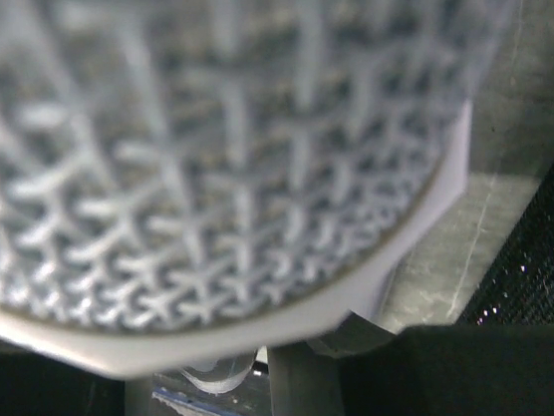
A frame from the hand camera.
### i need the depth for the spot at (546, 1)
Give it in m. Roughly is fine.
About 0.14 m.

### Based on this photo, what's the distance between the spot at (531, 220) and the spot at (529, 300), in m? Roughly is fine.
About 0.03 m.

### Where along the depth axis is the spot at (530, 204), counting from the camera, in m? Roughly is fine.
About 0.16 m.

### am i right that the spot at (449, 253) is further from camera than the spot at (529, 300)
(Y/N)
Y.

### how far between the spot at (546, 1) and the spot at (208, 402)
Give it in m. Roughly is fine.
About 0.30 m.

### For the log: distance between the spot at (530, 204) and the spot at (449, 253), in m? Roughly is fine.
About 0.05 m.

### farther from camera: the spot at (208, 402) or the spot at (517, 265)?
The spot at (208, 402).

